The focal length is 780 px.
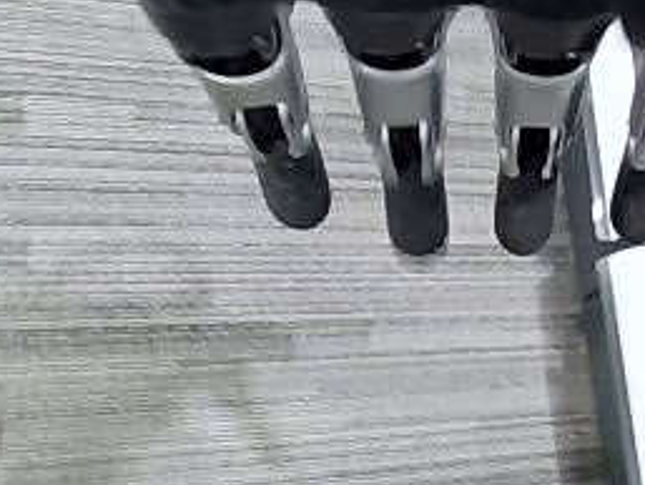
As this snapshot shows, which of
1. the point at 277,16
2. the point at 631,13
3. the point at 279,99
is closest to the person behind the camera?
the point at 631,13

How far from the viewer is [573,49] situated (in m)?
0.12

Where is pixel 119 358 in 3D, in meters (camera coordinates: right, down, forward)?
(-0.127, 0.075, 0.528)

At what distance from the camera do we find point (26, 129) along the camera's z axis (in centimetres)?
55.6

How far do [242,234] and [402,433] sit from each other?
0.17 m

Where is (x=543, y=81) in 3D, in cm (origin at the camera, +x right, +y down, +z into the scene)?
(3.8, -2.8, 13.5)

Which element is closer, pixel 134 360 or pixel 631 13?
pixel 631 13

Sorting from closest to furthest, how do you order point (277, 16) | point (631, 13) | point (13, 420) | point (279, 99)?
point (631, 13) < point (277, 16) < point (279, 99) < point (13, 420)

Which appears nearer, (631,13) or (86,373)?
(631,13)

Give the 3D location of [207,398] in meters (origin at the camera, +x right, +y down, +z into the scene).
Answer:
(-0.074, 0.103, 0.528)

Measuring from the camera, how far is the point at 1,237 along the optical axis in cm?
53.9

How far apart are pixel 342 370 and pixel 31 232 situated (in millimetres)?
212

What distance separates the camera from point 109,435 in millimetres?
518

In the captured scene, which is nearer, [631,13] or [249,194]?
[631,13]

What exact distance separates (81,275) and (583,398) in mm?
355

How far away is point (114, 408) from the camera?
52.1 cm

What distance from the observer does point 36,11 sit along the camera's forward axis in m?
0.58

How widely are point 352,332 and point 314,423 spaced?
0.07 meters

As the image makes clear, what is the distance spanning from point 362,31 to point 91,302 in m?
0.45

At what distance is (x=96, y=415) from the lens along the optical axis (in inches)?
20.45

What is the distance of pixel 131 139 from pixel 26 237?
9.0 centimetres

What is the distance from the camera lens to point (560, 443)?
0.55 metres

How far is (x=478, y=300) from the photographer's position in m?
0.56
